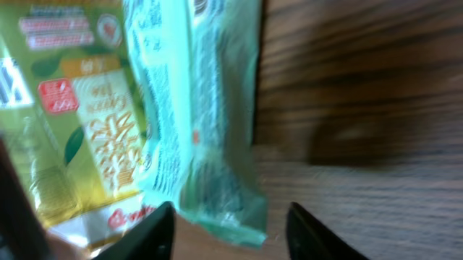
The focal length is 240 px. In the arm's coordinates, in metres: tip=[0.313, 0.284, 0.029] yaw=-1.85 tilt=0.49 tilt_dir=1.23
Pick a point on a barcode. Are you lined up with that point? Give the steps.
Barcode: at (15, 97)
Going straight down, the gripper lands at: (228, 214)
Gap right in the picture: about -0.093 m
Gap up in the picture: about 0.042 m
Picture right, in the arm's axes = (cos(yaw), sin(yaw)) = (cos(-1.85), sin(-1.85)) = (-0.276, -0.961)
Picture up, in the arm's axes = (-sin(yaw), cos(yaw)) = (0.961, -0.276)
Move = gap right * picture right + gap up * picture up = -0.093 * (-0.276, -0.961) + 0.042 * (0.961, -0.276) = (0.066, 0.078) m
Target = tip + move = (0.313, 0.284) + (0.066, 0.078) = (0.379, 0.362) m
Distance to move = sqrt(0.066^2 + 0.078^2) = 0.102 m
Lined up (within 0.02 m)? 0.102 >= 0.02, so no
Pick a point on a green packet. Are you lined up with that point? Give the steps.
Green packet: at (193, 37)
Going straight down, the gripper lands at: (228, 214)
Gap right in the picture: about -0.020 m
Gap up in the picture: about 0.066 m
Picture right, in the arm's axes = (cos(yaw), sin(yaw)) = (cos(-1.85), sin(-1.85)) = (-0.276, -0.961)
Picture up, in the arm's axes = (-sin(yaw), cos(yaw)) = (0.961, -0.276)
Move = gap right * picture right + gap up * picture up = -0.020 * (-0.276, -0.961) + 0.066 * (0.961, -0.276) = (0.069, 0.001) m
Target = tip + move = (0.313, 0.284) + (0.069, 0.001) = (0.382, 0.285) m
Distance to move = sqrt(0.069^2 + 0.001^2) = 0.069 m
Lined up (within 0.02 m)? 0.069 >= 0.02, so no
